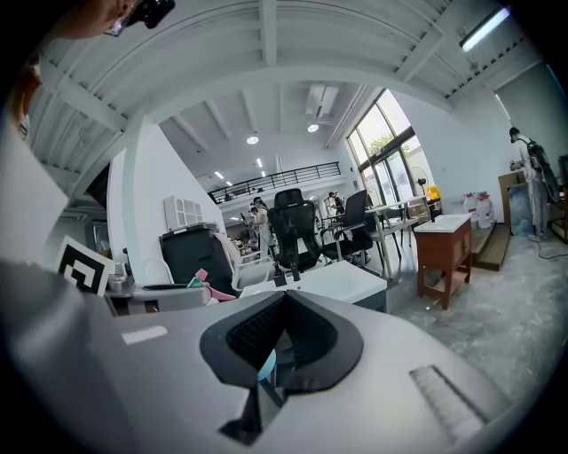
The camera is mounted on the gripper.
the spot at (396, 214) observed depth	1.76 metres
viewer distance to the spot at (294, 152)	6.11 metres
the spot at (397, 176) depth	3.58 metres
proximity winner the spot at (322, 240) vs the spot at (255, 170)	the spot at (322, 240)
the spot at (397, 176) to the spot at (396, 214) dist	3.04 metres
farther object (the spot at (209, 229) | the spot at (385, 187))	the spot at (385, 187)
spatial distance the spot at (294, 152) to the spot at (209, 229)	6.21 metres
